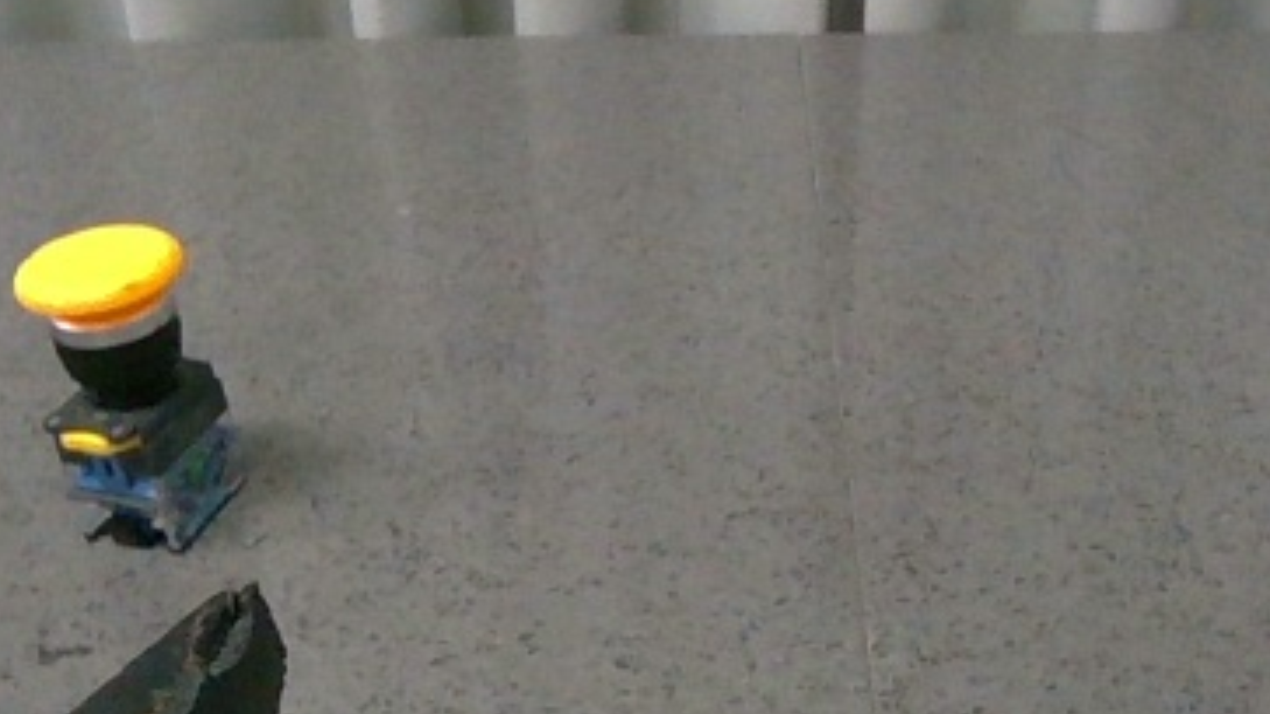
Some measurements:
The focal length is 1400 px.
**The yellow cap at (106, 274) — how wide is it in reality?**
3.8 centimeters

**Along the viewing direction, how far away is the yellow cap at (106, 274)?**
32.7 centimeters

